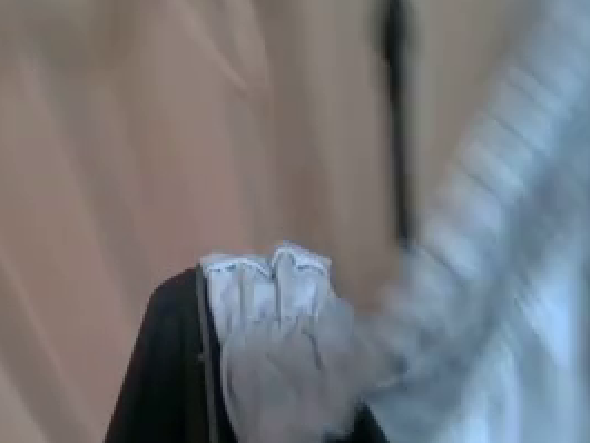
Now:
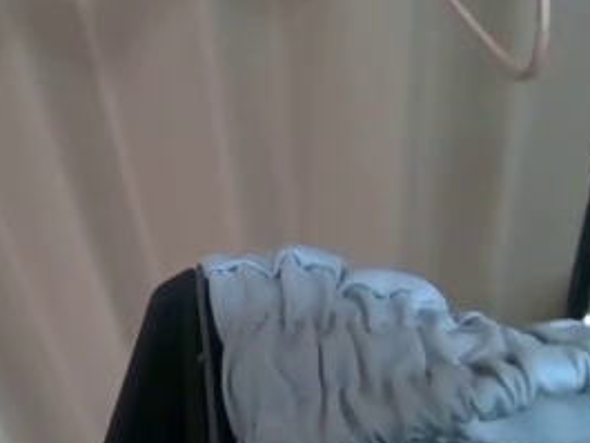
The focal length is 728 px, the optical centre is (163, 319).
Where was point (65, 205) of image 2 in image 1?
out of view
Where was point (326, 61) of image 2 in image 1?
[156, 106]
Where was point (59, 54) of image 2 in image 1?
out of view
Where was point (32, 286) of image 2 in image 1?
out of view
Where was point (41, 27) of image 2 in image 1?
out of view
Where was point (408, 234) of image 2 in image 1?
hidden
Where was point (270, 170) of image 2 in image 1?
[126, 211]
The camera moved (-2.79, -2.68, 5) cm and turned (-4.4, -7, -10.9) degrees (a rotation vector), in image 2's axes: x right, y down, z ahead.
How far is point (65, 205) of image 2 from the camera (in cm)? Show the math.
In image 1: out of view, so can't triangulate
Depth by eye ≈ 77.7 cm
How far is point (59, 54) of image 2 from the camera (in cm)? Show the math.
In image 1: out of view, so can't triangulate
Depth by eye ≈ 69.7 cm
